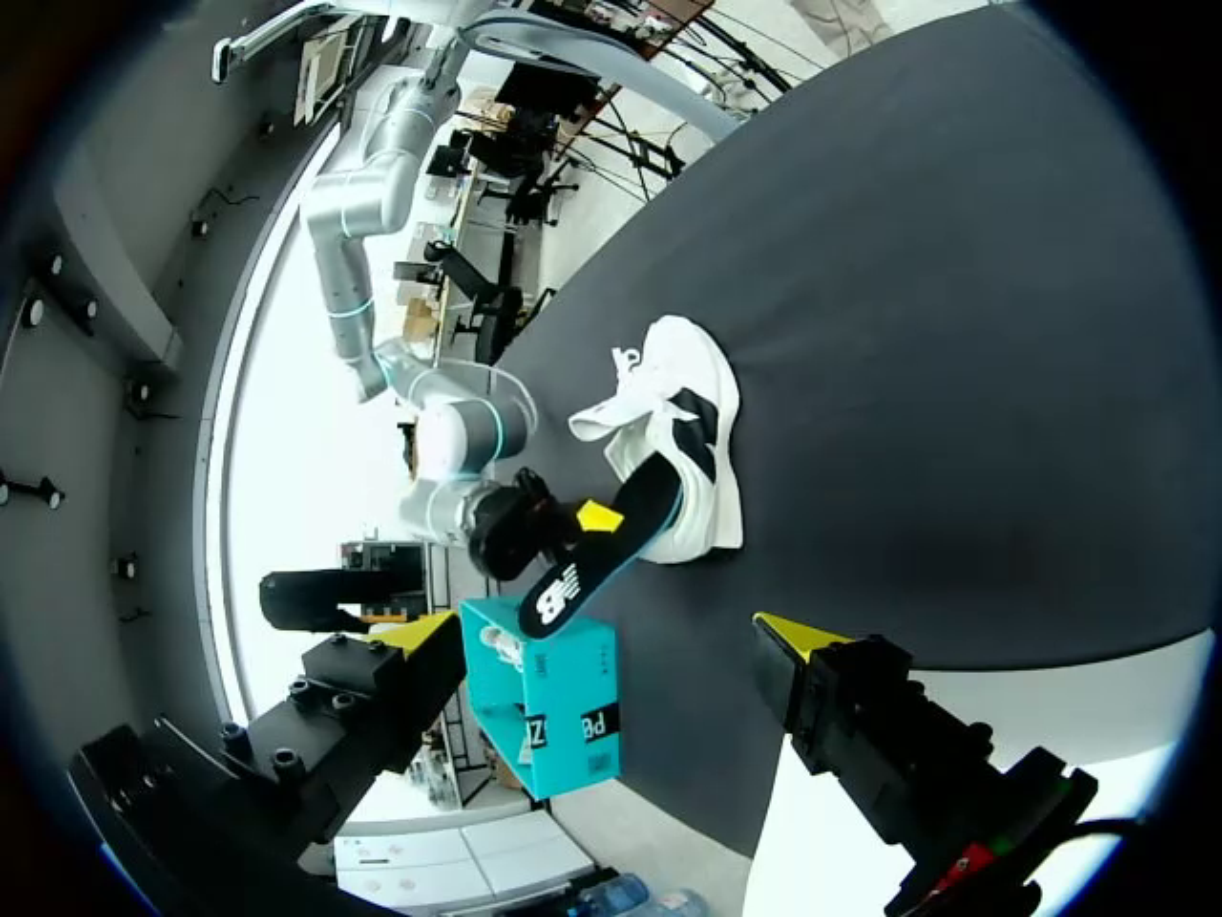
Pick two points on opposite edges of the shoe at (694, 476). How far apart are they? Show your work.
Physical span ≈ 25.0 cm
Opposite edges: (623, 350), (734, 547)
Span in the image = √((734 - 623)² + (547 - 350)²) = 226 px
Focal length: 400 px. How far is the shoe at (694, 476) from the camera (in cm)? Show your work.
Depth = focal length · physical span / span in the image = 400 · 25.0 / 226 = 44.2 cm
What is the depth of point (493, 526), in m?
0.409
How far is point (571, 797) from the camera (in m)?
2.207
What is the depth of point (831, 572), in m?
0.316
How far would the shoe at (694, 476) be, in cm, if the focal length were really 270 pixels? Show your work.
Depth = focal length · physical span / span in the image = 270 · 25.0 / 226 = 29.9 cm
